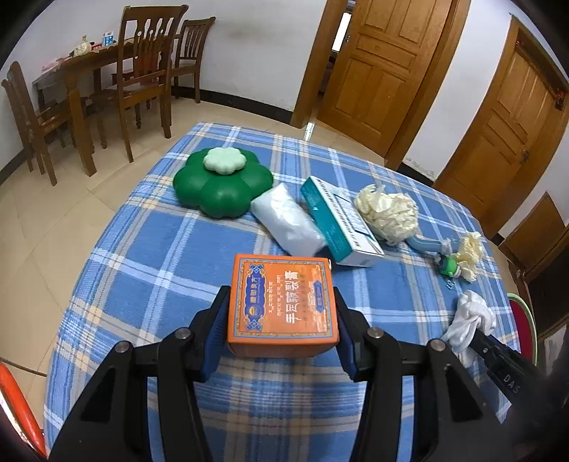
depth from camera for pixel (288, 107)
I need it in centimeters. 160.8 centimeters.
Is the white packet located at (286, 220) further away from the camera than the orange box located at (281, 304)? Yes.
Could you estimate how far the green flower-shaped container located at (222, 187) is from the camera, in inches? 6.8 inches.
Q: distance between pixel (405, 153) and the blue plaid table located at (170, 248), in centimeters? 180.8 centimeters.
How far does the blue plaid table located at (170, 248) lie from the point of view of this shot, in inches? 6.1 inches.
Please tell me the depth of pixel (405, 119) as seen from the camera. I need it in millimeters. 1388 millimeters.
